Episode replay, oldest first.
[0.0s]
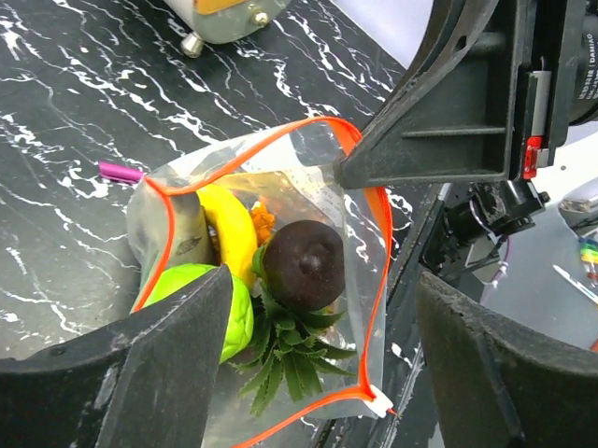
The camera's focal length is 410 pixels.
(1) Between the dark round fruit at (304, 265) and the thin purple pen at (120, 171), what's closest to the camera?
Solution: The dark round fruit
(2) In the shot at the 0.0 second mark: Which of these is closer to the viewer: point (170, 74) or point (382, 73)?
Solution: Point (170, 74)
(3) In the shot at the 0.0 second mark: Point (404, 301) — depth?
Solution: 20.1 inches
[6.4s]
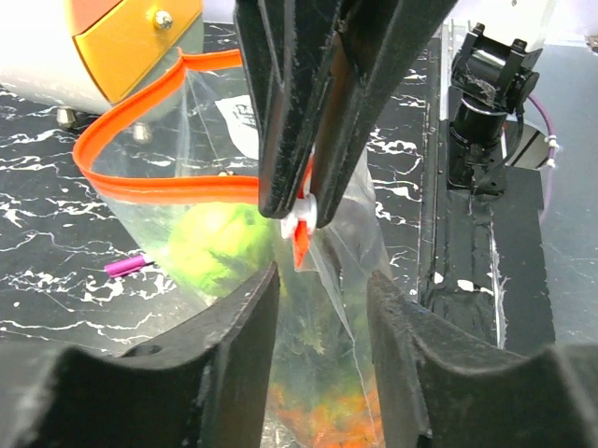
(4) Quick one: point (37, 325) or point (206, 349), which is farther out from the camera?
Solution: Point (37, 325)
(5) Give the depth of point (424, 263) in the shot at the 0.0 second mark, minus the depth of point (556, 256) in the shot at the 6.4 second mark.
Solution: 4.9 inches
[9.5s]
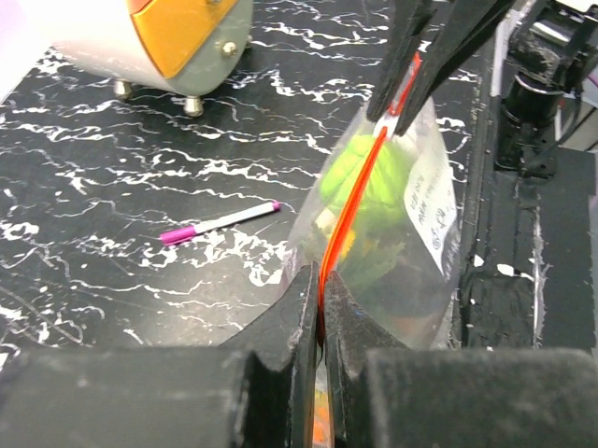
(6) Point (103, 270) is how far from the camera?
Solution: 18.6 inches
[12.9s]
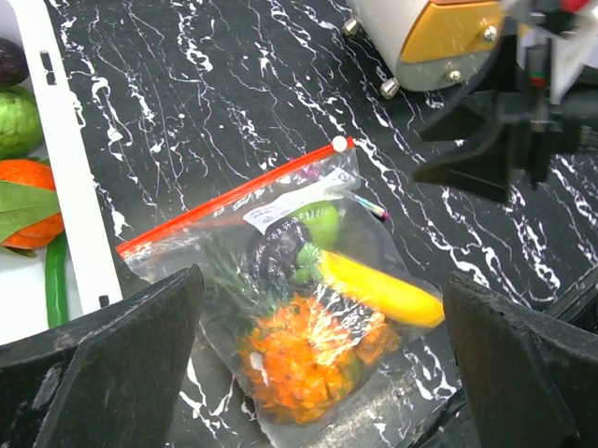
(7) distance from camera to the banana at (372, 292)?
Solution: 14.1 inches
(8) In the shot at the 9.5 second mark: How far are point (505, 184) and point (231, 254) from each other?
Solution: 12.9 inches
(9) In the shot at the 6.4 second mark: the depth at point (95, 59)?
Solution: 16.7 inches
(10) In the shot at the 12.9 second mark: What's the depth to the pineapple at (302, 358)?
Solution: 12.5 inches
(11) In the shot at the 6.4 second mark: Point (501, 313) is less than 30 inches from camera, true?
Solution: Yes
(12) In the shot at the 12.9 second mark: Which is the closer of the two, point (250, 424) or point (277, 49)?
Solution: Point (250, 424)
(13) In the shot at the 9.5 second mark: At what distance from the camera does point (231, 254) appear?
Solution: 18.1 inches
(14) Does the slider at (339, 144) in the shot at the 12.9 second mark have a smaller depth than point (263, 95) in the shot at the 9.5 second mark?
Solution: Yes
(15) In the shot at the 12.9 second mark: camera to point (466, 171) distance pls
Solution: 11.7 inches
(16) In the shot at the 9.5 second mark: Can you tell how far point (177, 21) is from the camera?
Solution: 18.2 inches
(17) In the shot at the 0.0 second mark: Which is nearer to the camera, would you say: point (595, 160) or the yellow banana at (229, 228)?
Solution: The yellow banana at (229, 228)
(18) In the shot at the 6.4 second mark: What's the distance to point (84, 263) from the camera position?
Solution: 18.1 inches
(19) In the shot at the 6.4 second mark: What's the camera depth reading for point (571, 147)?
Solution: 20.1 inches
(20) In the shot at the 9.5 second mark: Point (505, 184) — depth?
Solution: 18.1 inches
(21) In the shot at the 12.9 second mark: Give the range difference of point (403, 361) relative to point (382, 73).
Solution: -7.1 inches
